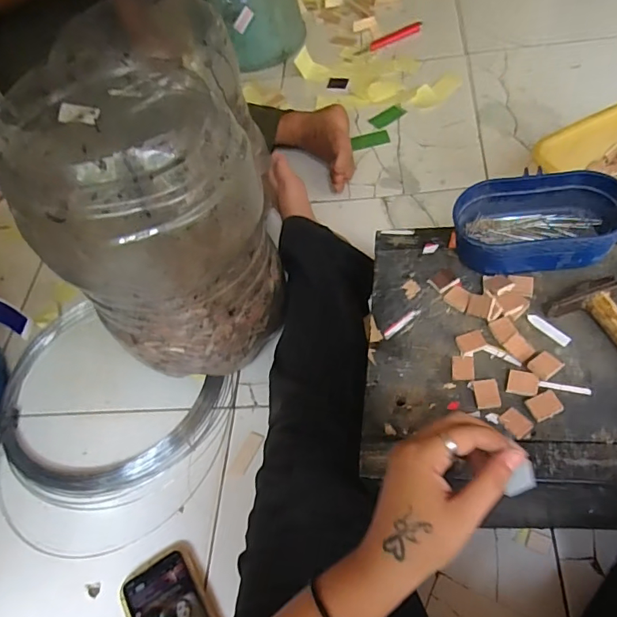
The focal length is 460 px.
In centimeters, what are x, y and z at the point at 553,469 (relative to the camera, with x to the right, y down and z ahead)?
(19.0, 12.5, 31.8)

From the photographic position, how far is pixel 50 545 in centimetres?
57.4

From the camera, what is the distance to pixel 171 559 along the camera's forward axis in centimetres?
52.4

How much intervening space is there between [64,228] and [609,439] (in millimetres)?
492

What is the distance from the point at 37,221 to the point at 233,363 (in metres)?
0.266

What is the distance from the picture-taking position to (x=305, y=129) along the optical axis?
89.7 cm

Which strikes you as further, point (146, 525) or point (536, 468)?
point (146, 525)

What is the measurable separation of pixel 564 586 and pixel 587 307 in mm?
303

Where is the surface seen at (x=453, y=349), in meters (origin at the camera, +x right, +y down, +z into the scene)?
(0.133, 0.040, 0.399)

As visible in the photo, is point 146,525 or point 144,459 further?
point 144,459

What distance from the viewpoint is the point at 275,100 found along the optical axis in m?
1.042

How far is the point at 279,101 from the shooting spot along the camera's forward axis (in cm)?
103.9

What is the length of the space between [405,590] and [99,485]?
0.497m

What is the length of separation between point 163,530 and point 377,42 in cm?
108.9

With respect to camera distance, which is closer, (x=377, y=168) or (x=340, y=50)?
(x=377, y=168)

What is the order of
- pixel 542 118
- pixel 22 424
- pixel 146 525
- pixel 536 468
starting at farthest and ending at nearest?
pixel 542 118, pixel 22 424, pixel 146 525, pixel 536 468

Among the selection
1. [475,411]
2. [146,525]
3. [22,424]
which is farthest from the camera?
[22,424]

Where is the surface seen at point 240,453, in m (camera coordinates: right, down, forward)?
(-0.088, 0.198, 0.603)

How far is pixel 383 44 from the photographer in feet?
3.658

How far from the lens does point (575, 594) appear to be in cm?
41.8

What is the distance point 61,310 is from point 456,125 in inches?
30.37

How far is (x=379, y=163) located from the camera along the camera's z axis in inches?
35.20

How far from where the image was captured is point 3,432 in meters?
0.680
